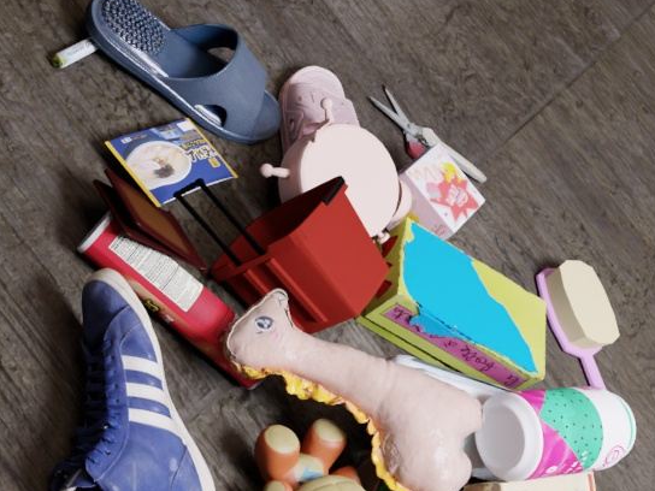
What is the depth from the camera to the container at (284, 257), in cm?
111.0
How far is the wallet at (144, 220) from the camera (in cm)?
106.3
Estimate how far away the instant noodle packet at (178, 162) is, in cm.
114.8
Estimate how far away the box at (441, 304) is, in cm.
127.1
